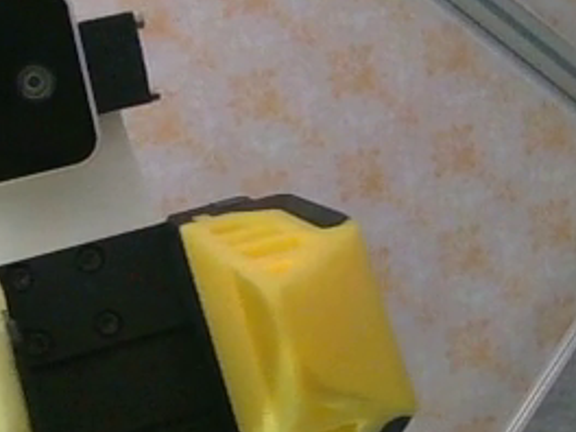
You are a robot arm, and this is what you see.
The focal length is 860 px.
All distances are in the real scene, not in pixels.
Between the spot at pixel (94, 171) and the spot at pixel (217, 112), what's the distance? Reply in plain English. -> A straight line from the spot at pixel (94, 171) to the spot at pixel (217, 112) would be 57.5 centimetres long.
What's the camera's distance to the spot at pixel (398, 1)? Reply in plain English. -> The distance from the camera to the spot at pixel (398, 1) is 80.4 centimetres.
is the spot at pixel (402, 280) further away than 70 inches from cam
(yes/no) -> no
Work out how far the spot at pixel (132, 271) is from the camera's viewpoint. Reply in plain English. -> In this image, the depth of the spot at pixel (132, 271) is roughly 18.2 centimetres.
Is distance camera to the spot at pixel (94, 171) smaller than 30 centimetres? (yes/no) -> yes
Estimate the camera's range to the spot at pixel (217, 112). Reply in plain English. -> Seen from the camera, the spot at pixel (217, 112) lies at a depth of 76.7 centimetres.
